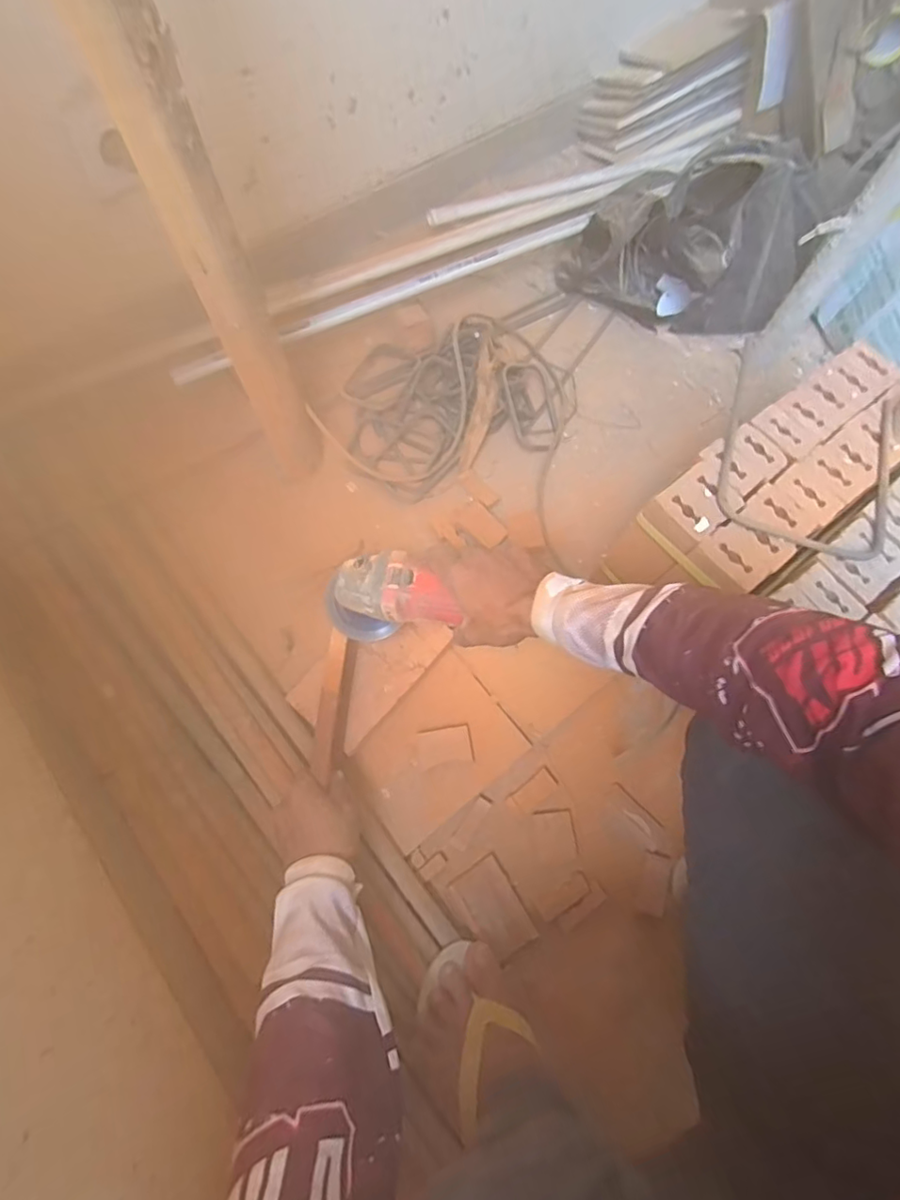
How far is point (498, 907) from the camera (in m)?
0.621
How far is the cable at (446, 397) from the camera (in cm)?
82.0
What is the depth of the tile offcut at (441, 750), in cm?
68.3
